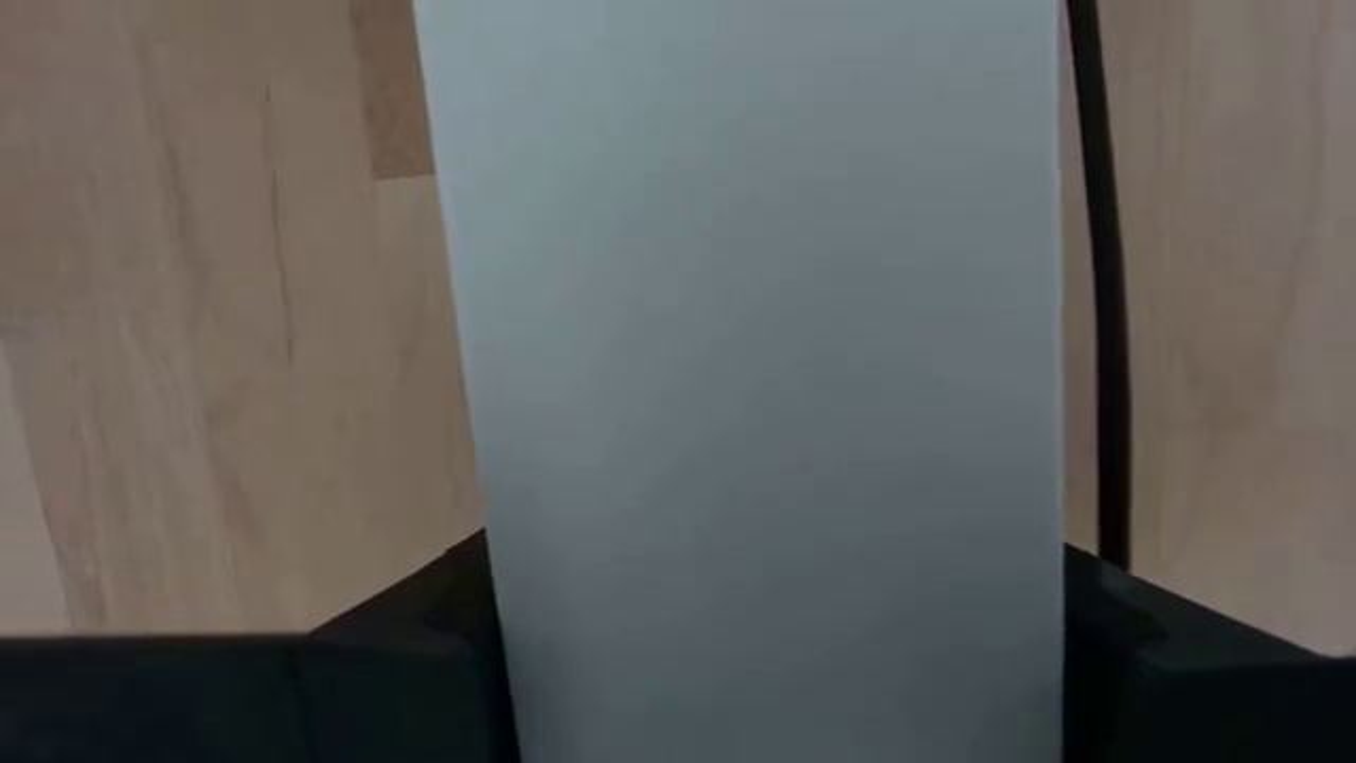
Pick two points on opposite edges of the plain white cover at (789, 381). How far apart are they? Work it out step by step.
Real span ≈ 5.5 cm
Edge pixels: (467, 381), (1060, 381)
Span in pixels = 1060 - 467 = 593 px
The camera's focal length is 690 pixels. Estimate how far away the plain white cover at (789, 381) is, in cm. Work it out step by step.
Distance from the camera = focal length * real span / span in pixels = 690 * 5.5 / 593 = 6.4 cm
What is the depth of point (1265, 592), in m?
0.117
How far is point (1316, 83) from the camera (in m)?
0.111
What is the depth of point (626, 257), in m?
0.063
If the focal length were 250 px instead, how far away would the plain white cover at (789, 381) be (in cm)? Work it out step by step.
Distance from the camera = focal length * real span / span in pixels = 250 * 5.5 / 593 = 2.3 cm
